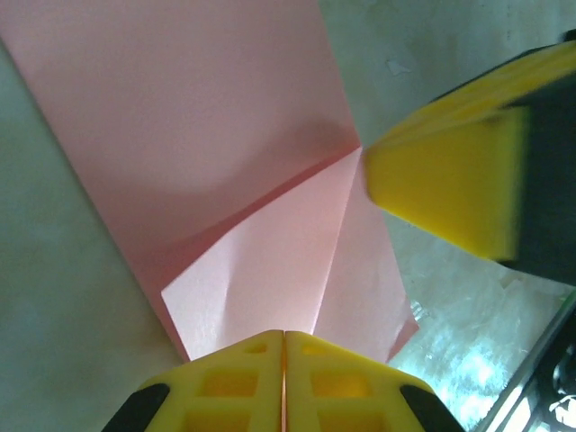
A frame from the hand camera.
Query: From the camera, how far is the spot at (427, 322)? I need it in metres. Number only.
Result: 0.181
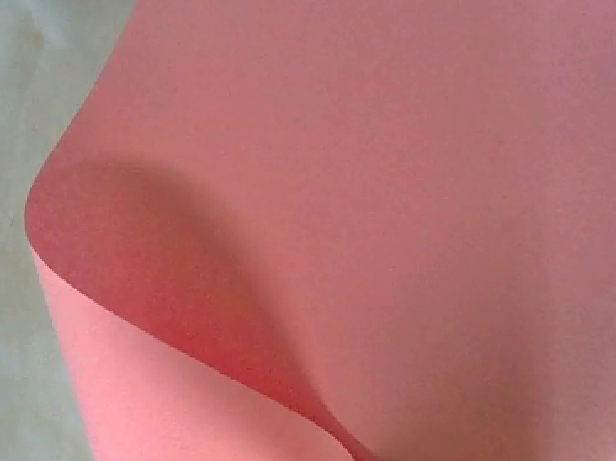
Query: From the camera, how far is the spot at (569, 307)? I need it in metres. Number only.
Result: 0.073
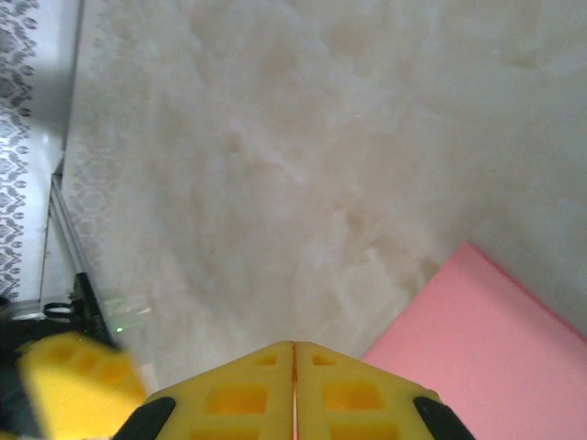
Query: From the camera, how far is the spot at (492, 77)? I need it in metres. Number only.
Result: 0.109
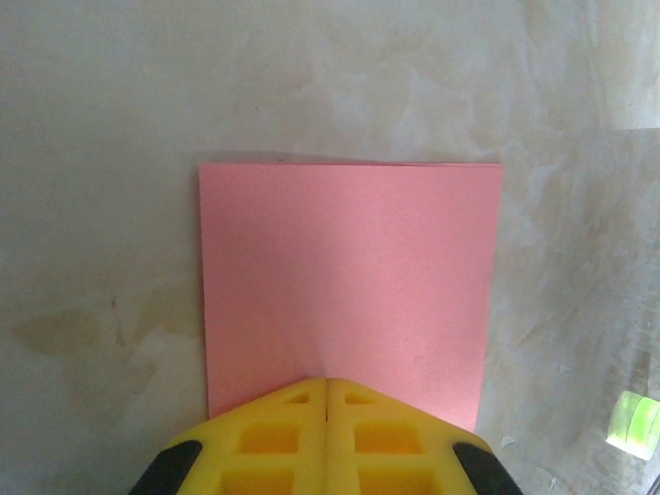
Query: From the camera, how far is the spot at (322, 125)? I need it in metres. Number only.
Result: 0.082
